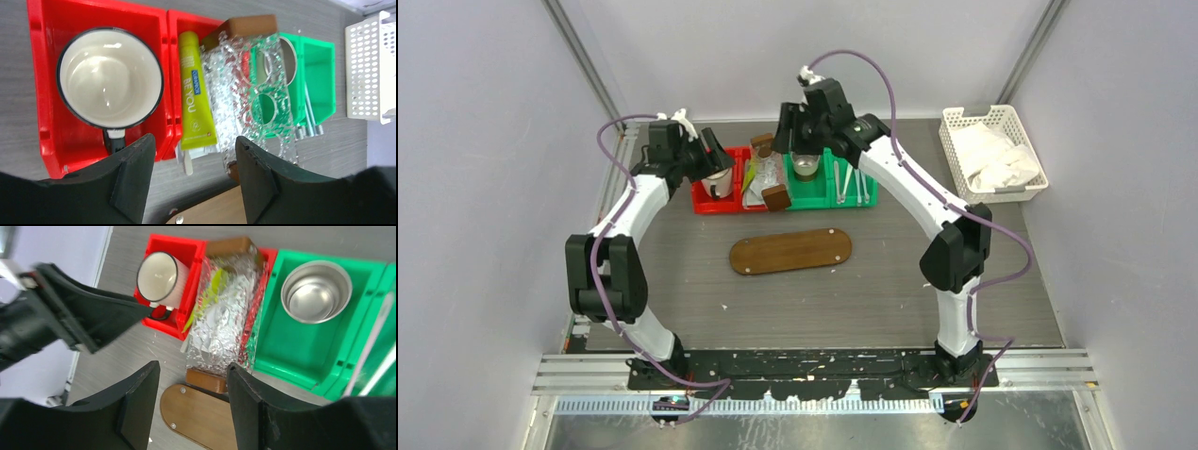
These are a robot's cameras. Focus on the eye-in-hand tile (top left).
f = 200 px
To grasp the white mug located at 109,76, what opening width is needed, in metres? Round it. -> 0.09 metres.
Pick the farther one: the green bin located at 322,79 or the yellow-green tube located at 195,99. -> The green bin.
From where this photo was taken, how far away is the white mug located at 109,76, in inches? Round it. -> 7 inches.
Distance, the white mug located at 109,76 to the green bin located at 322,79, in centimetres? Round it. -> 42 centimetres.
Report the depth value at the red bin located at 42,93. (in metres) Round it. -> 0.16 metres.
